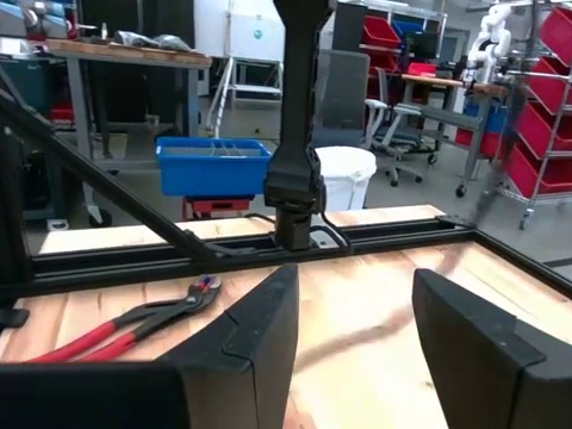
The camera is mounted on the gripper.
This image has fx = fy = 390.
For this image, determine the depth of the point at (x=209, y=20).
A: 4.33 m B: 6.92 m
A: 4.33 m
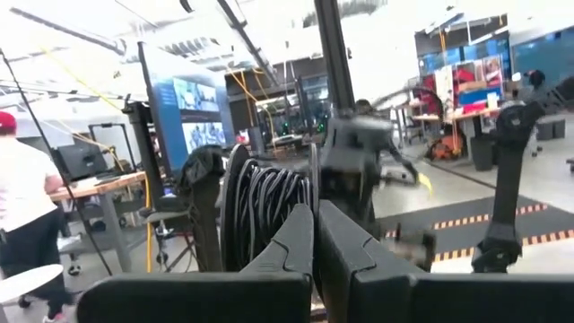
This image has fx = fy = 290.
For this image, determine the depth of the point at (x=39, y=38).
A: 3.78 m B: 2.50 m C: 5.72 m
A: 3.78 m
